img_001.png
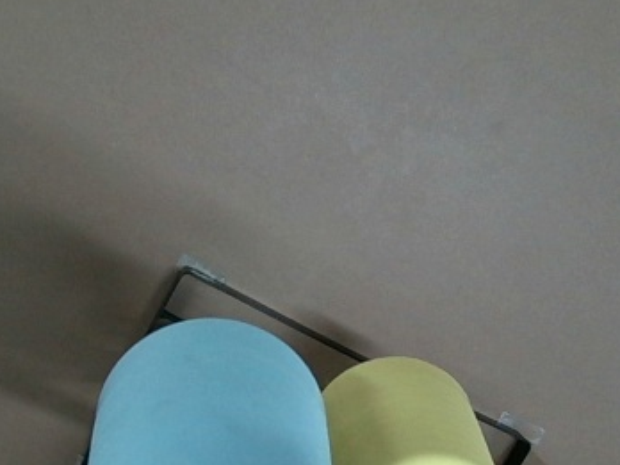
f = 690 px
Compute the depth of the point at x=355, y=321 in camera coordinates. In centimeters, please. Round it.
39cm
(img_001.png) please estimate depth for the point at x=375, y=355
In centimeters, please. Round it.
39cm
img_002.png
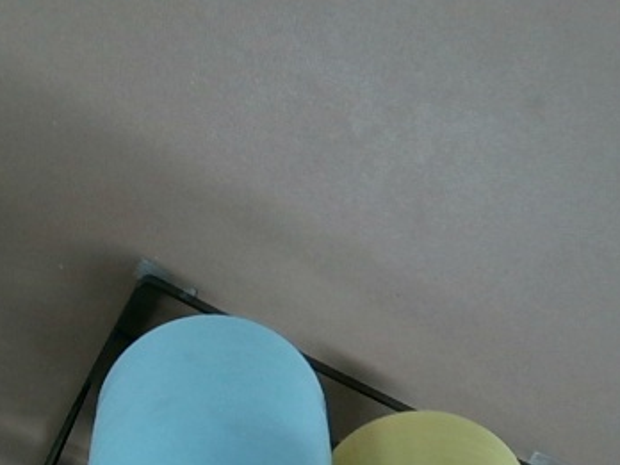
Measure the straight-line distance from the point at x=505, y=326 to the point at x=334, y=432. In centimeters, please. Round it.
9cm
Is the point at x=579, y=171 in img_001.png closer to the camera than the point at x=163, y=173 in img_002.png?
nope
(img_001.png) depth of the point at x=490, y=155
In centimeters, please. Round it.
39cm
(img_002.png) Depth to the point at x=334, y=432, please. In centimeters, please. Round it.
32cm
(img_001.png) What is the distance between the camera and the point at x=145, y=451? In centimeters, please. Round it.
15cm
